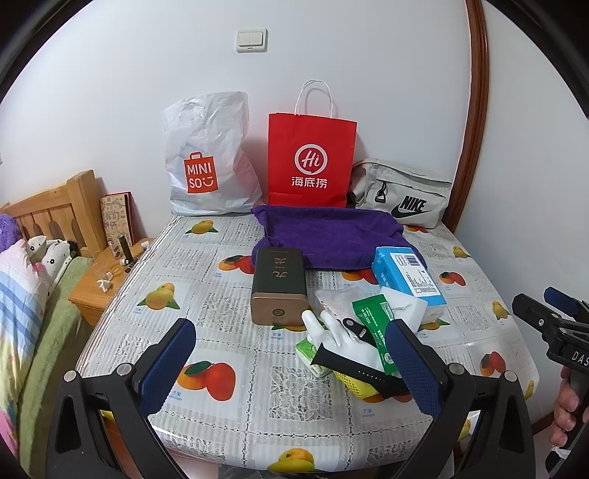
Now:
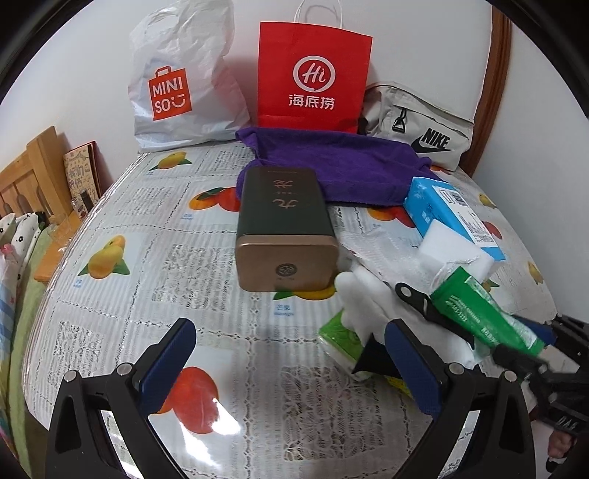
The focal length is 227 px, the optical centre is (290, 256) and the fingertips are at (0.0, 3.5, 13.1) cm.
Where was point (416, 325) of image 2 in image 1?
[351, 345]
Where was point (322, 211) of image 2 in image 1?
[302, 278]
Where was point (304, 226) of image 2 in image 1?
[289, 288]
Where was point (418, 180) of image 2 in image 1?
[380, 250]
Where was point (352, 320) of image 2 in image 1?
[312, 338]
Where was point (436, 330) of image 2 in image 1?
[365, 347]
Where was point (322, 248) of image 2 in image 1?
[299, 301]
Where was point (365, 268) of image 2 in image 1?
[326, 311]
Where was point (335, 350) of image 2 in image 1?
[304, 357]
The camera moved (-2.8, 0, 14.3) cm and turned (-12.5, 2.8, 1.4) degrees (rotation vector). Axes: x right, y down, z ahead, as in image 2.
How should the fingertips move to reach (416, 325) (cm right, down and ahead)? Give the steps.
In image 1: (351, 345)
Lens distortion: too large to triangulate
Depth ≈ 14.4 cm
Right of the camera ≈ 9.3 cm
Down from the camera ≈ 5.2 cm
Offset = (right, down, depth) - fingertips = (9.3, 5.2, 14.4) - (0.0, 3.5, 13.1) = (9.3, 1.7, 1.3) cm
Is that point where the fingertips would close? no
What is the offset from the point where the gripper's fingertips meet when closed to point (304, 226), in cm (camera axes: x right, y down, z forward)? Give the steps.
In image 1: (289, 288)
Lens distortion: small
Without the rotation = (289, 288) rotated by (12.5, -2.8, -1.4) degrees = (278, 238)
Shift in x = 278 - 304 = -26 px
Pixels from centre = 278 - 290 = -12 px
Depth = (focal length × move right - pixels from centre × move ahead) / shift = (227 × (-2.8) - (-12) × 14.3) / (-26) = (-635.6 - (-171.6)) / (-26) = -464 / (-26) = 17.8 cm
Right of the camera = (x - centre x) × depth / focal length = (304 - 290) × 17.8 / 227 = 1.1 cm
Down from the camera = (y - centre y) × depth / focal length = (226 - 256) × 17.8 / 227 = -2.4 cm
Offset = (right, down, depth) - fingertips = (1.1, -2.4, 17.8) - (0.0, 3.5, 13.1) = (1.1, -5.9, 4.7) cm
Is that point where the fingertips would close? no
